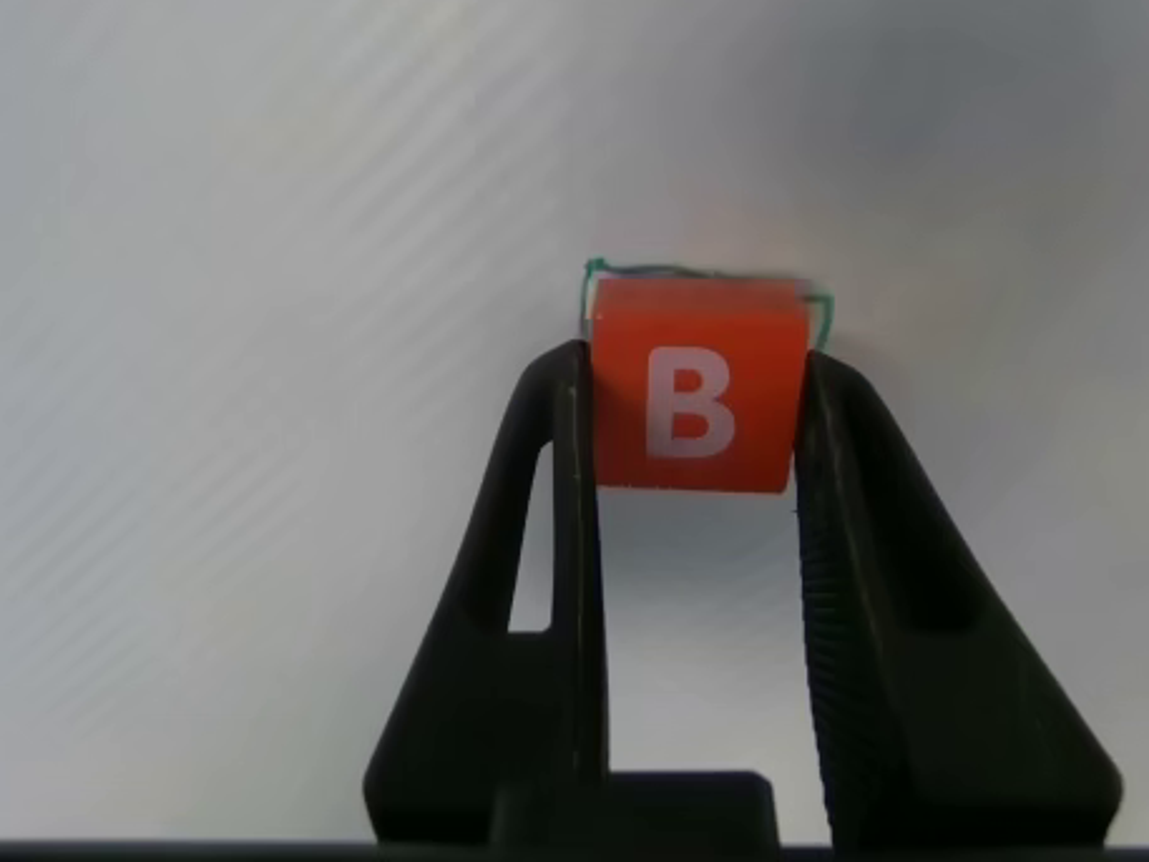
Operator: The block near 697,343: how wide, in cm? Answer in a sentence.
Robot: The width across the block near 697,343 works out to 2.9 centimetres.
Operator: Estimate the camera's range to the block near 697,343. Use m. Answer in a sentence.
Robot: The block near 697,343 has a depth from the camera of 0.113 metres.
